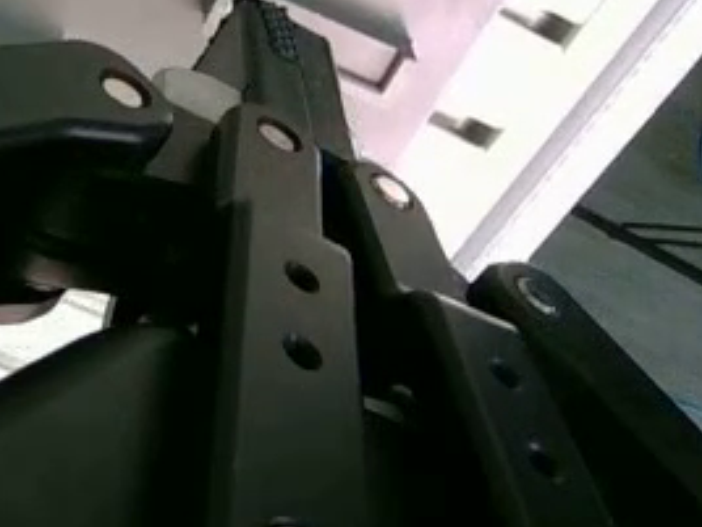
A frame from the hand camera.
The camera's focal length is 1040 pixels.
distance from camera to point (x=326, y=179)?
~0.135 m
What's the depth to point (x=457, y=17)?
~0.291 m
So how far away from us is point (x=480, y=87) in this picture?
~0.313 m
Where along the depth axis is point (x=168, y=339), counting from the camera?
~0.091 m
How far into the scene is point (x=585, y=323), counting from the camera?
~0.128 m
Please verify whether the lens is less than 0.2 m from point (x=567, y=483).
Yep
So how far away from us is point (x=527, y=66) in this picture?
~0.310 m
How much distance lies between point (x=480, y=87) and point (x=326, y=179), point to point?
~0.188 m
